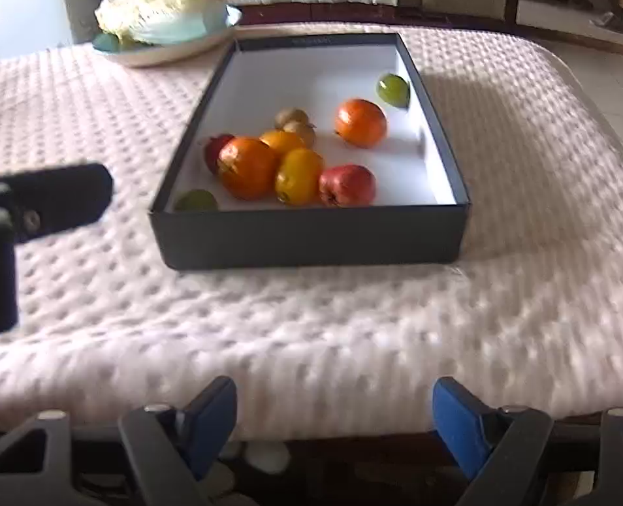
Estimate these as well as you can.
Distance of the spot at (563,65) from the lens?
about 0.546 meters
Distance of the spot at (428,337) from the lens?
about 0.213 meters
Distance of the spot at (618,188) from the lens?
about 0.317 meters
